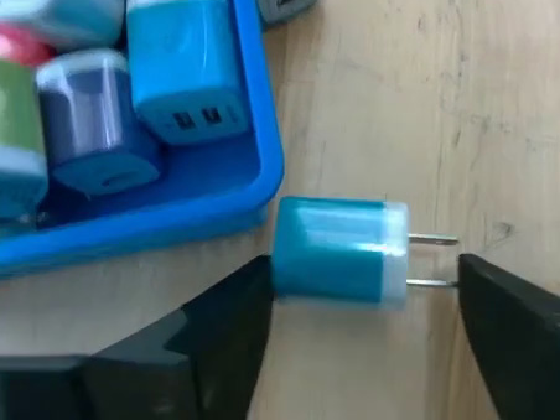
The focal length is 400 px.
Splitting the image down the middle and listing items per half, on which half's list, right or left, does the small blue charger plug at pixel column 187, row 99 appear?
(A) left
(B) right
A
If this photo were flipped vertically, would the small blue charger plug at pixel column 187, row 99 appear on the right or left side of the gripper?
(A) left
(B) right
A
